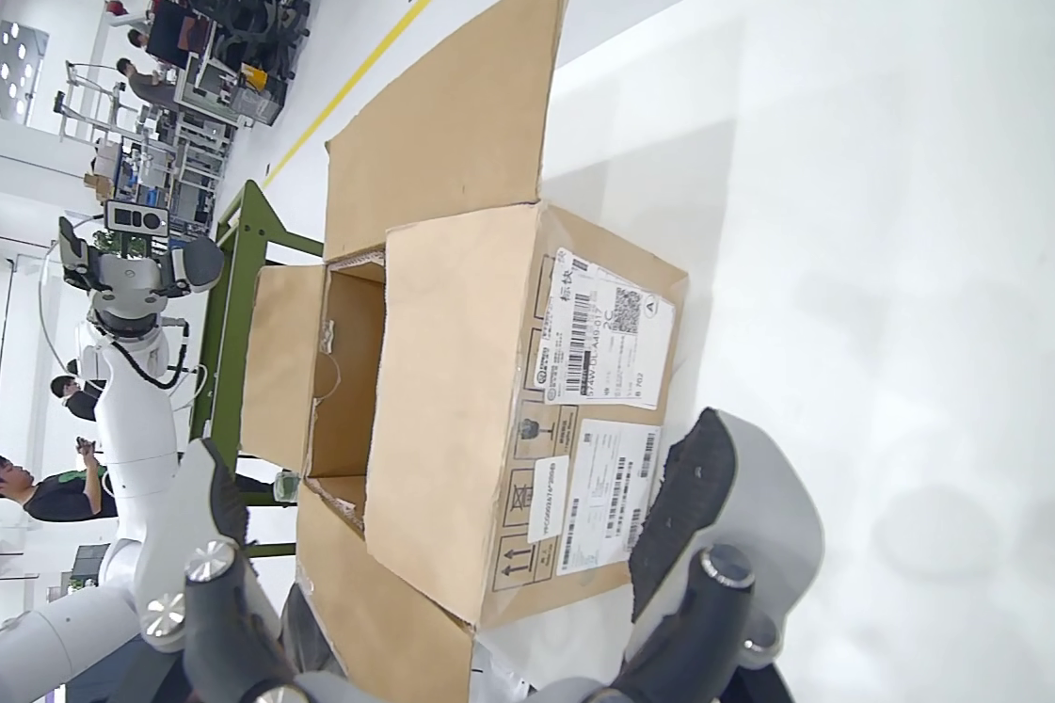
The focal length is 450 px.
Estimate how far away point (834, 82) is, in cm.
24.9
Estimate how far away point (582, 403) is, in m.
0.264
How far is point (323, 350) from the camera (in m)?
0.469
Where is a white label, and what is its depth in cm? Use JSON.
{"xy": [615, 455], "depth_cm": 29.3}
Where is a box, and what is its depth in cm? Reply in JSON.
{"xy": [473, 369], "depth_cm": 25.1}
